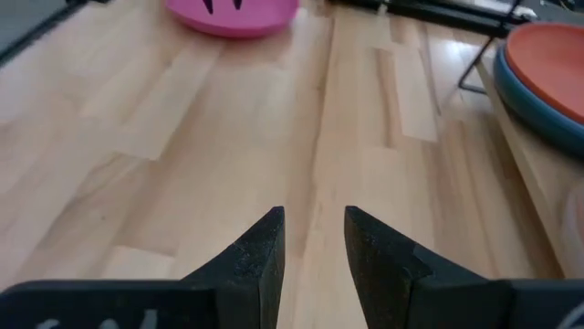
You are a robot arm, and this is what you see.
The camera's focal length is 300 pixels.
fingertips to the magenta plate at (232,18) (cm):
40
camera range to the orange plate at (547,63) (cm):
31
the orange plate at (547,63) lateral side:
right
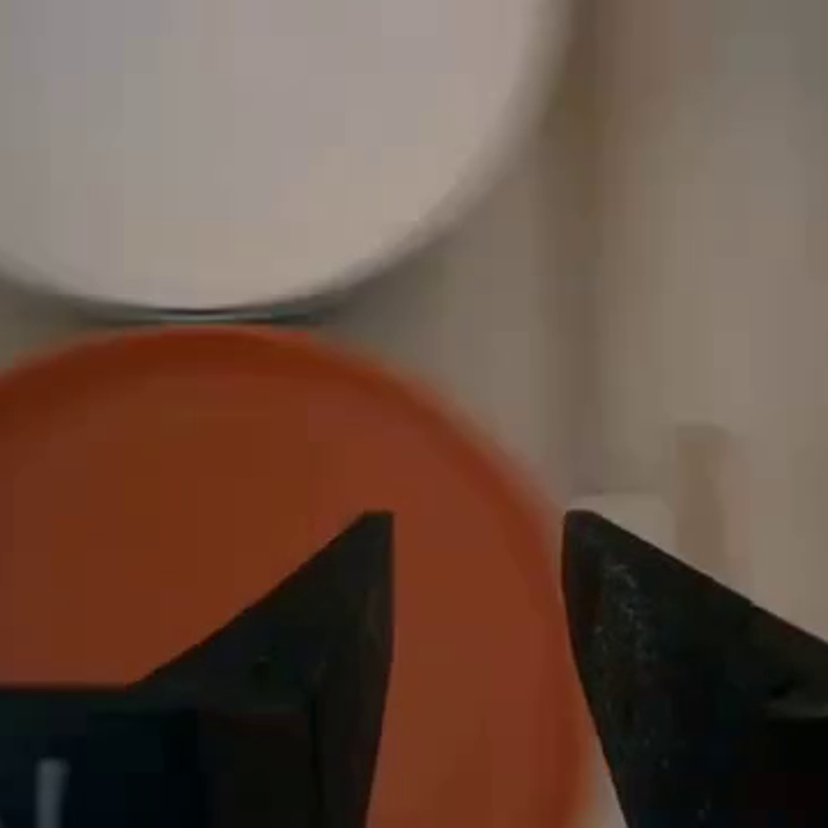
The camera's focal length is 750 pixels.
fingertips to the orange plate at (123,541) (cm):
14
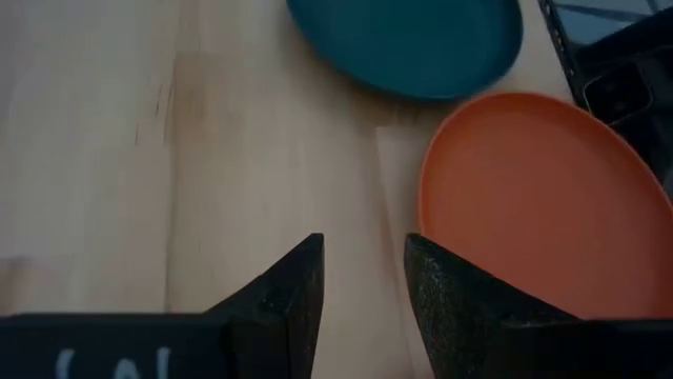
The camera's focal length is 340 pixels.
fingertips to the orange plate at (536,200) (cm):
21
